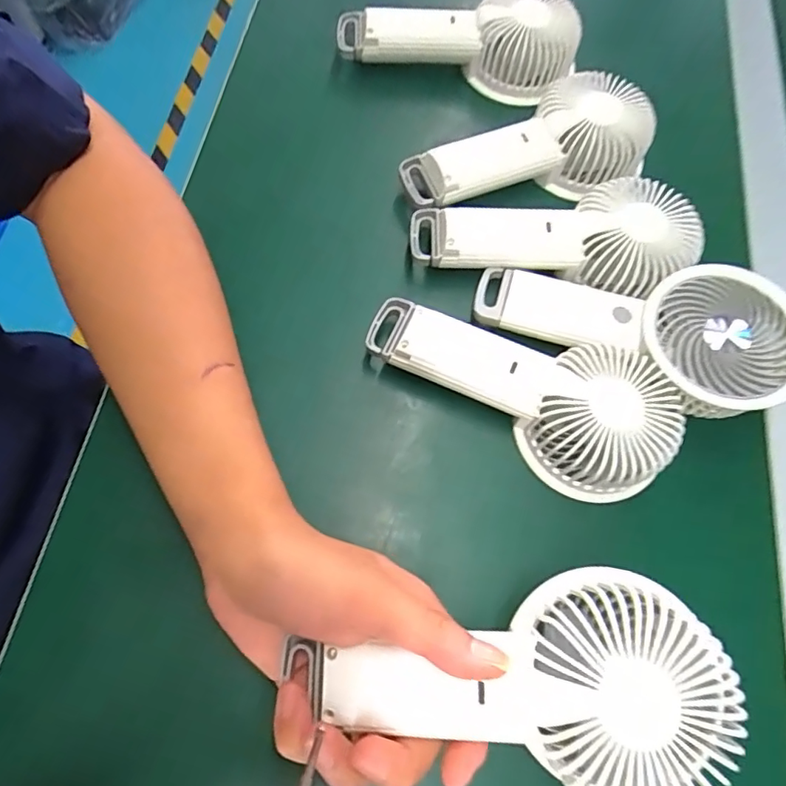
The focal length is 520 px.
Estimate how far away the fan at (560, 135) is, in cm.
36.4
